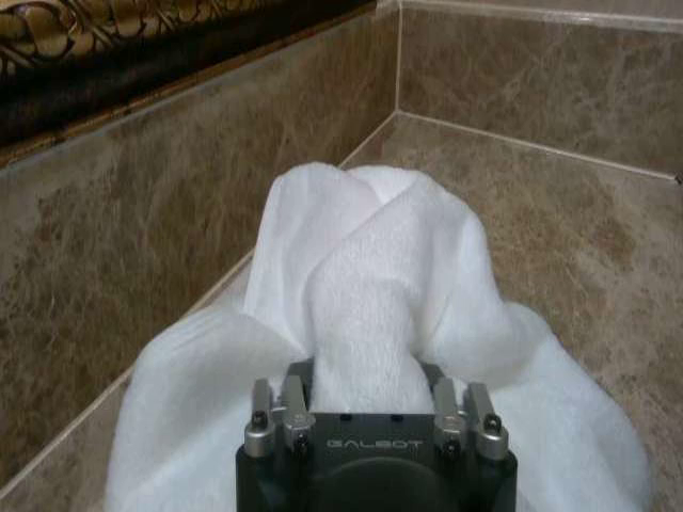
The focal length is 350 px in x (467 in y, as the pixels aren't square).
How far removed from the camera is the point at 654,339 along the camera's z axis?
0.240 metres

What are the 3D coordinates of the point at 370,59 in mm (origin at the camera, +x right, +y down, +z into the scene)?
(34, -188, 432)

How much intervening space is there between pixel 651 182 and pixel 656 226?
0.247ft

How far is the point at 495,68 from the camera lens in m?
0.439

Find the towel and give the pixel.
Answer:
(374, 277)

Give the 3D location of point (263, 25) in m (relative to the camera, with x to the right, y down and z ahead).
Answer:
(-0.066, -0.143, 0.282)

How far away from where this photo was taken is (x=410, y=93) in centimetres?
50.3

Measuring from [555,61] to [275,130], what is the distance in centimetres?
33.5

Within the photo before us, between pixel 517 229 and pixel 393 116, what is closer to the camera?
pixel 517 229

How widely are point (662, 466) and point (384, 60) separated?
1.359ft

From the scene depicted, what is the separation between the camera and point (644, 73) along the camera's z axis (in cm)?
37.1

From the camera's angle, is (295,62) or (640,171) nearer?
(295,62)

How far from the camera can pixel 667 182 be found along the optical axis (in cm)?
37.5

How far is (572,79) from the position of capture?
15.91 inches

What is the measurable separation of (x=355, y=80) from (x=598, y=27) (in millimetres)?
269

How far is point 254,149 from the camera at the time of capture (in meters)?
0.312

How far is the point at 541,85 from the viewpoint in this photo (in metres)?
0.420

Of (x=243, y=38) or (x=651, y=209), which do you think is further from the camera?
(x=651, y=209)
